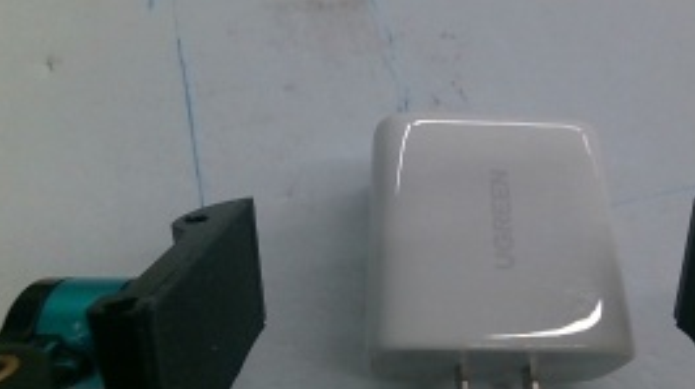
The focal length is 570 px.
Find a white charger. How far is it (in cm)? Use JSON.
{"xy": [495, 304], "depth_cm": 9.6}
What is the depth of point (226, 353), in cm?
8.7
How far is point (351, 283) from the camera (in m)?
0.125
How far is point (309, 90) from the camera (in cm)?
14.9
